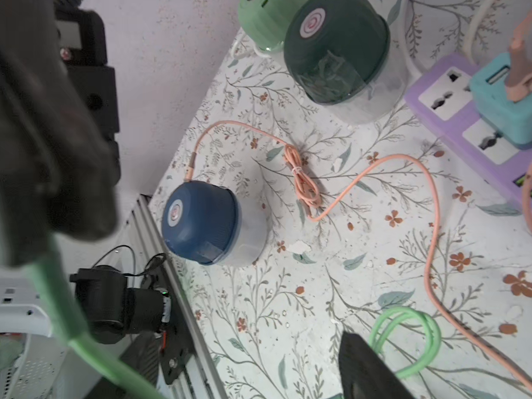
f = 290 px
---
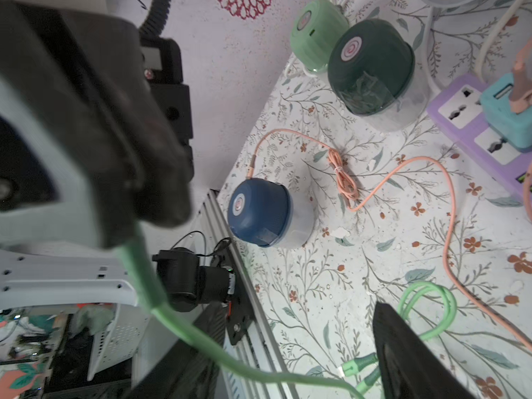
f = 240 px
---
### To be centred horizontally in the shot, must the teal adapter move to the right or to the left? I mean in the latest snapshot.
Left.

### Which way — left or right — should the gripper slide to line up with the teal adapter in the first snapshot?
Right.

